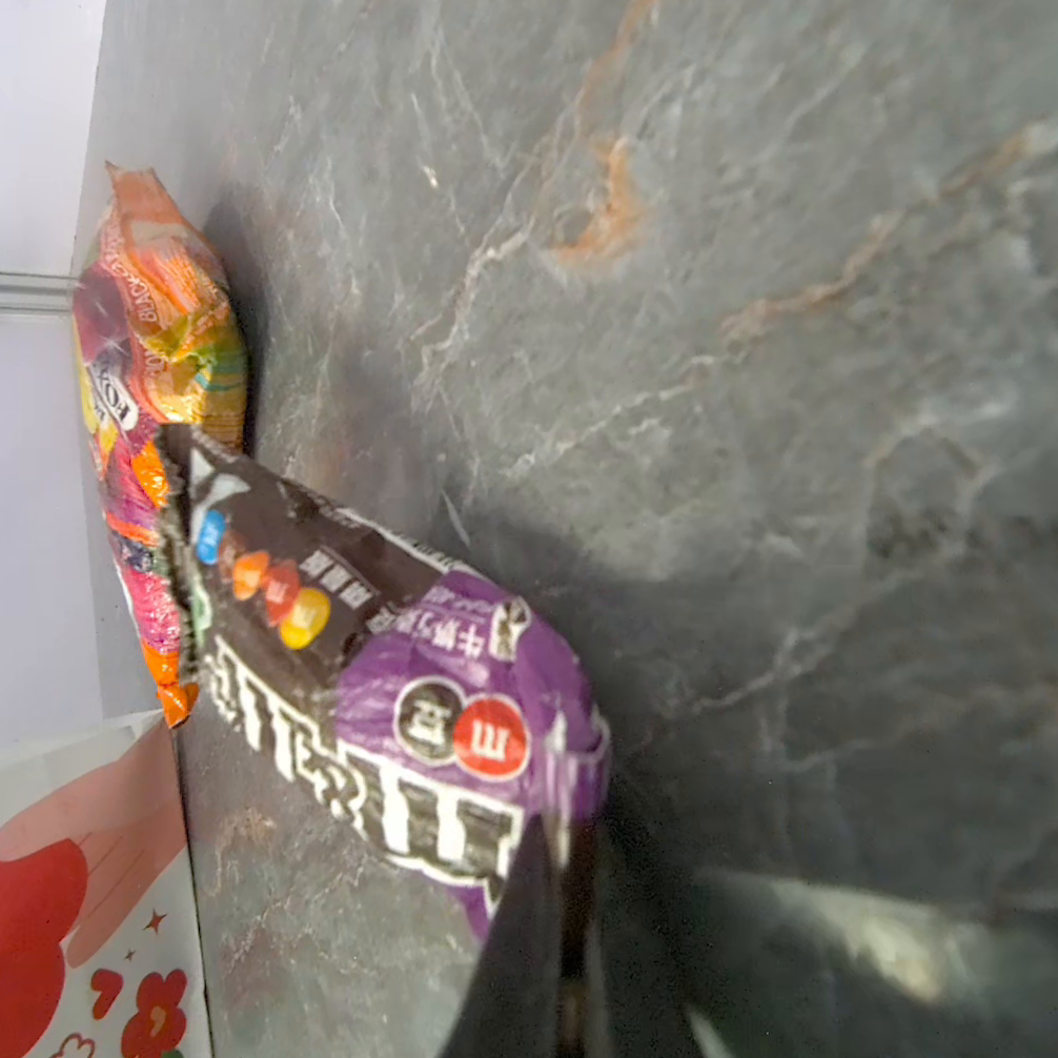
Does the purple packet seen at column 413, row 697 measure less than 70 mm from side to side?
Yes

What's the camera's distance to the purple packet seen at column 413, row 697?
~0.096 m

